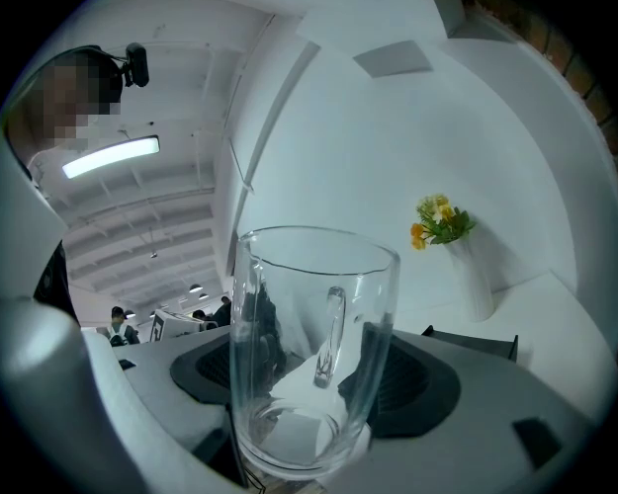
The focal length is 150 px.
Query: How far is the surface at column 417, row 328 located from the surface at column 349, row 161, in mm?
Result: Around 744 mm.
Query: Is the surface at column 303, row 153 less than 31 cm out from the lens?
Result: No.
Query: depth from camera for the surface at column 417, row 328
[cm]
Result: Maybe 47.4 cm.
